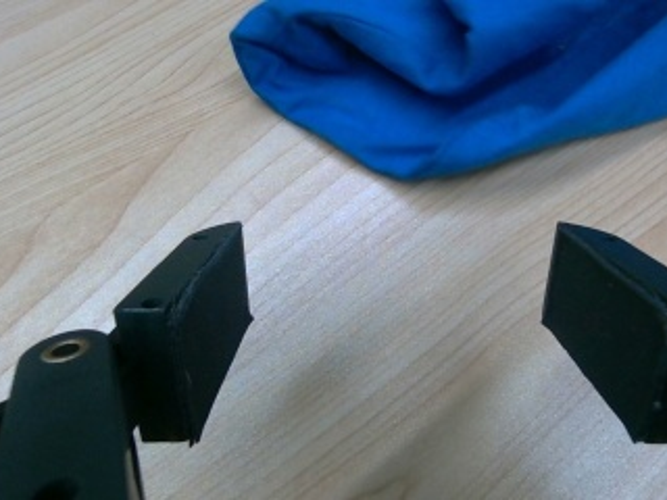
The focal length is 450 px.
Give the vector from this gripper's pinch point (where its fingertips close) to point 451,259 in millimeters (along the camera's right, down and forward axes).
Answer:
(20, -5, 24)

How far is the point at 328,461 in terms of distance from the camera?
0.374ft

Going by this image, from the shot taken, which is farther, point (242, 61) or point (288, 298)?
point (242, 61)

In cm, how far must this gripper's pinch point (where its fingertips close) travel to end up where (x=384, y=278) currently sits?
2.3

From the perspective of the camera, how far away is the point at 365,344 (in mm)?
127

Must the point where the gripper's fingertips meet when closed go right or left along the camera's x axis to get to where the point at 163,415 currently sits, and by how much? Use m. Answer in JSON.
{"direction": "left", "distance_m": 0.043}

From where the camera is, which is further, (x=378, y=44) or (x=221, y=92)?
(x=221, y=92)

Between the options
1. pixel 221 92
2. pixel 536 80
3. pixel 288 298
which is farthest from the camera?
pixel 221 92

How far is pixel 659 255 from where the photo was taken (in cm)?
13.0

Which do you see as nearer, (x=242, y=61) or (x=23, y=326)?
(x=23, y=326)

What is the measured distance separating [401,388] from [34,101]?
0.18 m

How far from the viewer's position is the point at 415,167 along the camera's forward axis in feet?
0.48

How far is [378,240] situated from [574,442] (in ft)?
0.25

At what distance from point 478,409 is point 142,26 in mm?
201

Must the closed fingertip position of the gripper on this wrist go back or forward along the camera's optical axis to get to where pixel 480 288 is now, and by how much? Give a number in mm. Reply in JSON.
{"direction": "forward", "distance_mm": 18}

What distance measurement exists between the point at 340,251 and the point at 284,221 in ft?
0.07

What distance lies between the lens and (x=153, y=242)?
14.8cm

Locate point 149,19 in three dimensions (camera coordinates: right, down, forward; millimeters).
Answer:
(-80, -100, 201)

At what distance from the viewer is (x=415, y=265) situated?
0.448 ft

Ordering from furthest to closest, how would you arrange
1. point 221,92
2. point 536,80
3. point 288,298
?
point 221,92, point 536,80, point 288,298

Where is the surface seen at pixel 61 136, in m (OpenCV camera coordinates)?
(-0.100, -0.042, 0.173)

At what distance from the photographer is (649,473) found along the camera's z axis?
10.5 cm

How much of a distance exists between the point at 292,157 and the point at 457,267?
0.224 ft

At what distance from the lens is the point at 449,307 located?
0.425ft

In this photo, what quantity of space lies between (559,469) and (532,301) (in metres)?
0.04

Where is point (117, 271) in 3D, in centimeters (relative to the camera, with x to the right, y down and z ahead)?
(-6.7, 0.7, 14.4)

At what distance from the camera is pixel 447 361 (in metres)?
0.12
